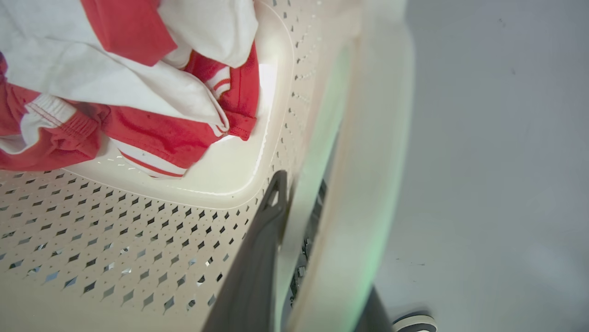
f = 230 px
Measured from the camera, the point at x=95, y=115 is 175 mm away.
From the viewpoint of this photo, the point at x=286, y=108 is 193 mm away.
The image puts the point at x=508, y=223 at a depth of 243 mm.
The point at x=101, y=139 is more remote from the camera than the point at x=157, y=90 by 43 mm.
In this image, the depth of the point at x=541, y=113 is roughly 200 mm.
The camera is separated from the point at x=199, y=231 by 207 mm.
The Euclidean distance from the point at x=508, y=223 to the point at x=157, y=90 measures 361 mm.
